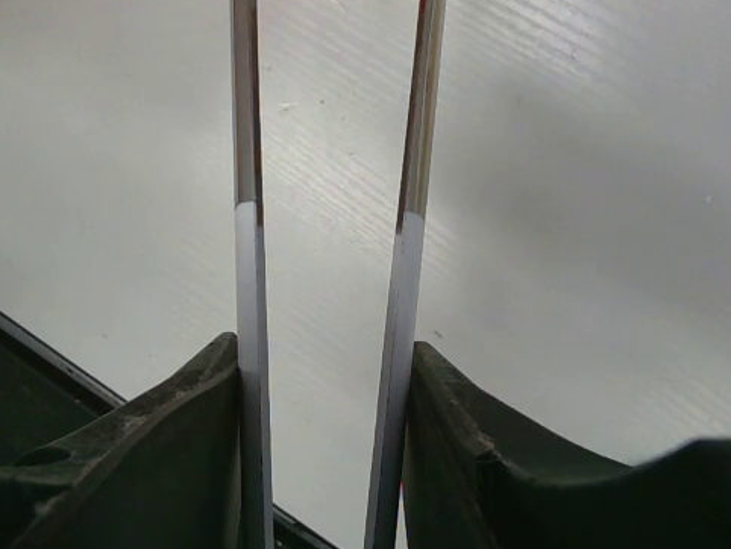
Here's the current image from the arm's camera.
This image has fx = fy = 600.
Is the point at (367, 172) further away from the camera than the point at (671, 28)?
1) No 2) Yes
2
Is the point at (523, 64) further away from the camera than the point at (25, 222)?
1) Yes 2) No
2
Is the point at (375, 332) further away from the camera than the point at (677, 114)?
1) Yes 2) No
1
Is the point at (476, 52) in excess of 420 mm from the lens?
1) No 2) Yes
1
Length of the straight line joining the point at (375, 332) and the point at (367, 172)?
1) 77 mm 2) 122 mm
1
Not the pixel distance, the real one: how far is the point at (25, 222) from the point at (523, 64)?
1) 492 mm 2) 905 mm 3) 268 mm 4) 1664 mm
3
Roughly how far is the point at (476, 52) from the point at (677, 114) in the actual scene?
1) 37 mm 2) 80 mm
2
